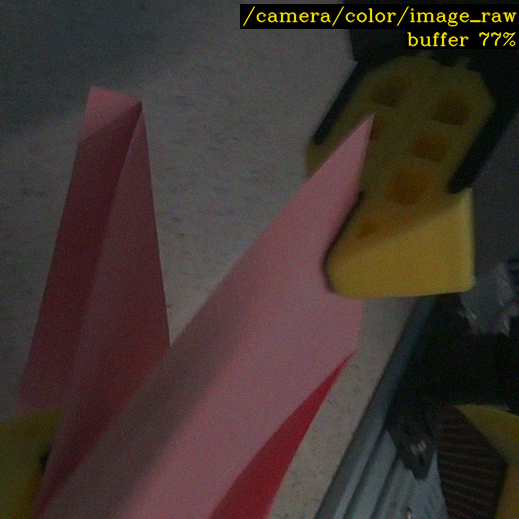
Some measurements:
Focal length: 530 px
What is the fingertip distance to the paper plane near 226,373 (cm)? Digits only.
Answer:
1.3
